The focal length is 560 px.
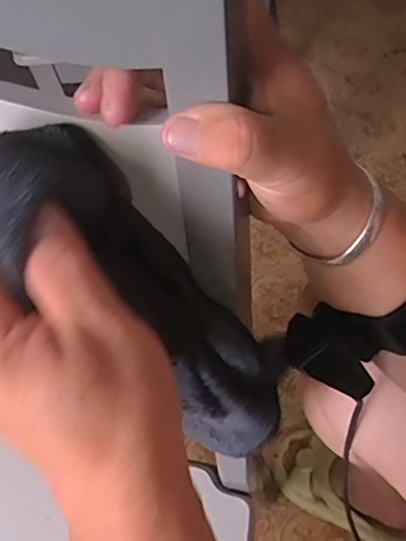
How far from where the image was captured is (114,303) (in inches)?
8.45

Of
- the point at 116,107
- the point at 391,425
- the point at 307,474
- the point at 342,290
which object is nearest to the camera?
the point at 116,107

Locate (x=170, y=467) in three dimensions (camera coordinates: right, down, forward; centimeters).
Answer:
(-1.2, 7.2, 21.3)

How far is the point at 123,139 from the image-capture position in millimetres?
247

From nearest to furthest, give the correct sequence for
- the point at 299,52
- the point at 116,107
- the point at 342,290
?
the point at 116,107
the point at 342,290
the point at 299,52

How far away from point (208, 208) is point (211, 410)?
13.4cm

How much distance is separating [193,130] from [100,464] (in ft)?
0.409

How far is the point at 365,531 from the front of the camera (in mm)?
780

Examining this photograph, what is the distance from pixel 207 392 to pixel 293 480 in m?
0.610

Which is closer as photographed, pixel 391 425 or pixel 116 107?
pixel 116 107

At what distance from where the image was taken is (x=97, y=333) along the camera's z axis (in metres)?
0.203

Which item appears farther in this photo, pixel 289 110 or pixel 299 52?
pixel 299 52

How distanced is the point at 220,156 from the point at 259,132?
1.7 centimetres

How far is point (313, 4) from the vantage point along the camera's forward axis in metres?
1.253

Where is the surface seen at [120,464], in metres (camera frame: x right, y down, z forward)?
(-0.028, 0.066, 0.200)

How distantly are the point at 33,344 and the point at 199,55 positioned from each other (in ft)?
0.392

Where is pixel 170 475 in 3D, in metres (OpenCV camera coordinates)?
(-0.012, 0.074, 0.212)

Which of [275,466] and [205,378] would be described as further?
[275,466]

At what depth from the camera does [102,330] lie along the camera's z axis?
20.5 cm

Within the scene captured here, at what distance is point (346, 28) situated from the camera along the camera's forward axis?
1.267 metres

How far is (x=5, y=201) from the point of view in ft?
0.665

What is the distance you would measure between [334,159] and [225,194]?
0.052m

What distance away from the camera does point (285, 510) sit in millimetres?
872
